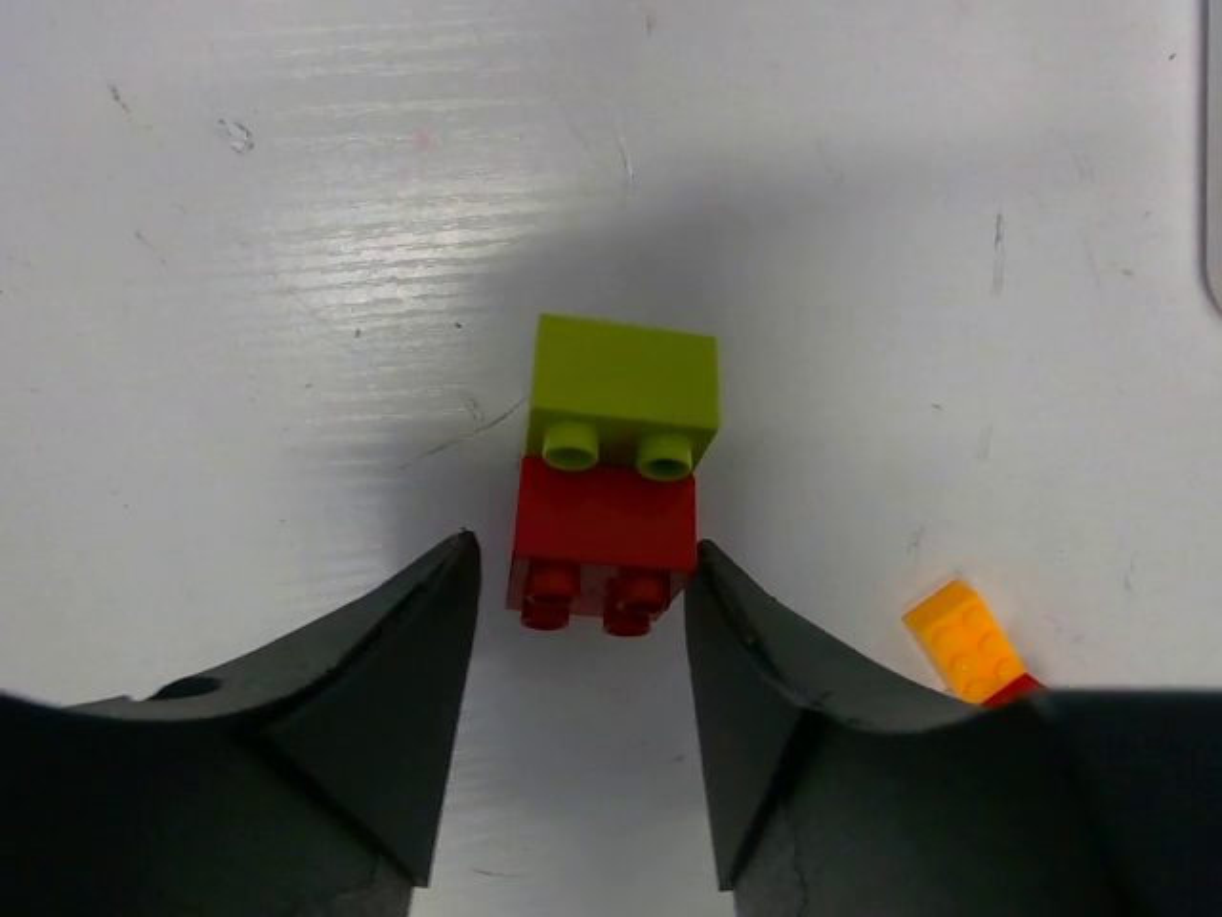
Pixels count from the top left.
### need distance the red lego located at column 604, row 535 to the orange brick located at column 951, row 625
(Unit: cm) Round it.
About 9 centimetres

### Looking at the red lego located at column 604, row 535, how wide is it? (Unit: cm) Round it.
About 3 centimetres

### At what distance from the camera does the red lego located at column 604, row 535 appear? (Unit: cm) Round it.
About 12 centimetres

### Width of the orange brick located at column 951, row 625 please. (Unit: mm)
About 17 millimetres

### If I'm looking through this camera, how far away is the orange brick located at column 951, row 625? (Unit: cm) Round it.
About 17 centimetres

